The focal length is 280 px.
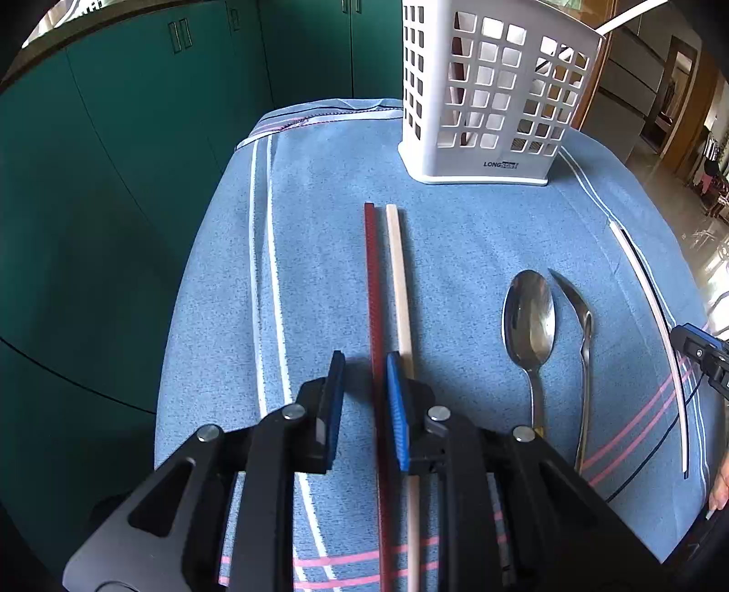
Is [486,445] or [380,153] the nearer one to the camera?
[486,445]

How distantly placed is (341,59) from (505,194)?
53.40 inches

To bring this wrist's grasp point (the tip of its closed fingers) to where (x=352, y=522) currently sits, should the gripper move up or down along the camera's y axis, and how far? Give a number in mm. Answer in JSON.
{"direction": "down", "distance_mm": 66}

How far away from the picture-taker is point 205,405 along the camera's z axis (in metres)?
0.116

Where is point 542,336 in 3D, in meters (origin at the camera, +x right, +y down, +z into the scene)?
(0.097, 0.026, 0.129)

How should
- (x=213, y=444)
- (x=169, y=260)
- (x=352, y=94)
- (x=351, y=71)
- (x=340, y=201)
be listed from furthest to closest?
(x=352, y=94)
(x=351, y=71)
(x=169, y=260)
(x=340, y=201)
(x=213, y=444)

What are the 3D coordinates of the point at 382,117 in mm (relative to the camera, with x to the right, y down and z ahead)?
(18, -176, 248)

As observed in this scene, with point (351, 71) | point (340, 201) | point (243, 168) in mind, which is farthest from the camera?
point (351, 71)

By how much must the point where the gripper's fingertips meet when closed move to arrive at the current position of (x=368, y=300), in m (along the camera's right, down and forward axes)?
(0.002, -0.029, 0.018)

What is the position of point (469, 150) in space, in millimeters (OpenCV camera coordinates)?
(77, -102, 178)

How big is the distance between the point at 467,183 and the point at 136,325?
0.616m

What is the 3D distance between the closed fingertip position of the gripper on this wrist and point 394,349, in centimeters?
1.6

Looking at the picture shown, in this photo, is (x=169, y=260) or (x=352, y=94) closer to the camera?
(x=169, y=260)

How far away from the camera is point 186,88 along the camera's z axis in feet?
1.592

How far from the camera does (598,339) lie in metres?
0.132

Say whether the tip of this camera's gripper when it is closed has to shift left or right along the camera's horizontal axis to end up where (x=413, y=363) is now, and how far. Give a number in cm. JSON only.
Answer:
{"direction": "right", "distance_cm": 2.4}

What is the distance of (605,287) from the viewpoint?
0.152 m

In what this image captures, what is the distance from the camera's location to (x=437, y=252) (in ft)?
0.547

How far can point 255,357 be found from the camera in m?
0.131

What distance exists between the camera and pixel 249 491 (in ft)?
0.152

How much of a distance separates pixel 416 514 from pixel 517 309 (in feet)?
0.370

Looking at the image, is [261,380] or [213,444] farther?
[261,380]

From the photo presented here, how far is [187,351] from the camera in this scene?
13.1 cm

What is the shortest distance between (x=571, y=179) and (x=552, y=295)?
0.533ft

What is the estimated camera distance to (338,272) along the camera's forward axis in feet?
0.520

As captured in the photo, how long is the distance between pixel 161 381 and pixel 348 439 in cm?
11.0

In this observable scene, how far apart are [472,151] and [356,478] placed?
0.216m
